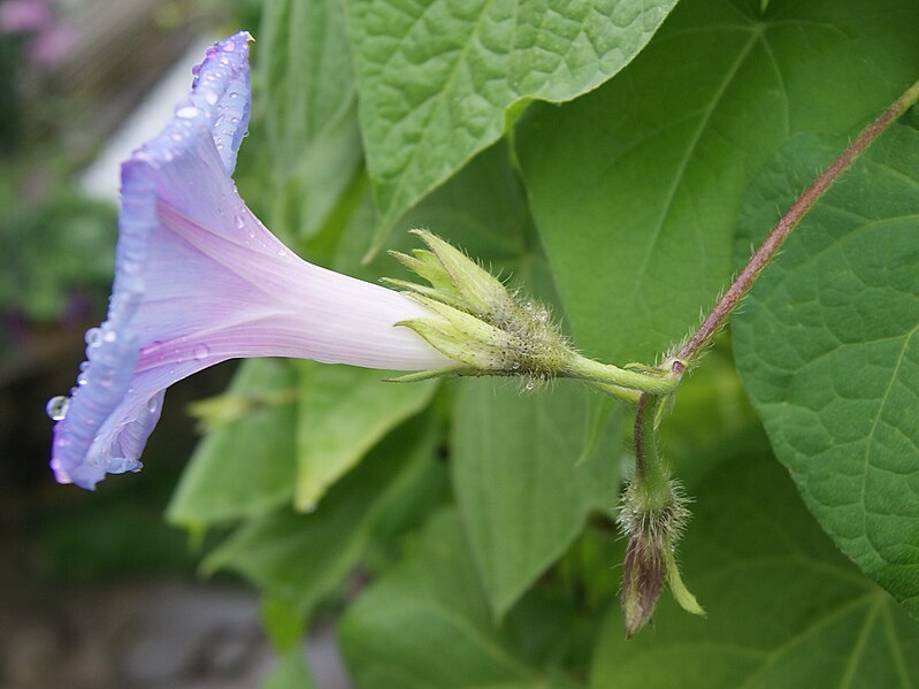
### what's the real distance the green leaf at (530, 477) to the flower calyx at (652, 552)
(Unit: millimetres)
79

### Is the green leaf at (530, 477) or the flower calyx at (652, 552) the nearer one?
flower calyx

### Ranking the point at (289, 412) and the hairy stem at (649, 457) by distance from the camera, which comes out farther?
point at (289, 412)

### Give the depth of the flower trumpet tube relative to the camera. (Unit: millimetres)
167

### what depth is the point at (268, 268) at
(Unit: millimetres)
172

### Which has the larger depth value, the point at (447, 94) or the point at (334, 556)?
point at (334, 556)

